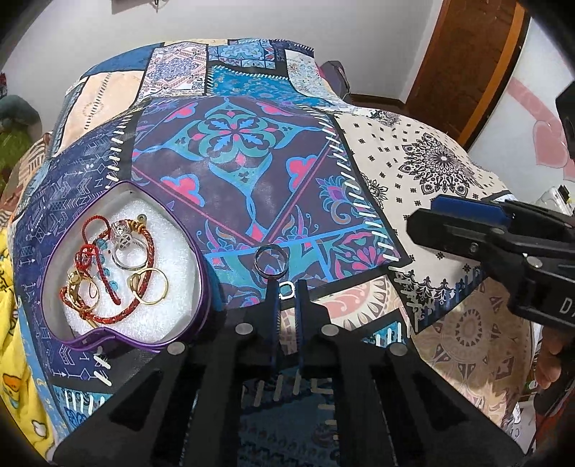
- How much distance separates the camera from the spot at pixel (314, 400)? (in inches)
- Maybe 3.4 in.
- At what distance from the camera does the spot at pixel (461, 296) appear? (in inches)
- The spot at pixel (461, 296) sits about 4.8 in away.
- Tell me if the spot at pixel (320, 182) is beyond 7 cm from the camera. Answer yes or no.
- Yes.
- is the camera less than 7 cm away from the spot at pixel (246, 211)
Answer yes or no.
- No.
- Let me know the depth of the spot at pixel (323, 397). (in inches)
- Somewhere near 3.5 in.
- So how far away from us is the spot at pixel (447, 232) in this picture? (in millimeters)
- That's 83 mm.
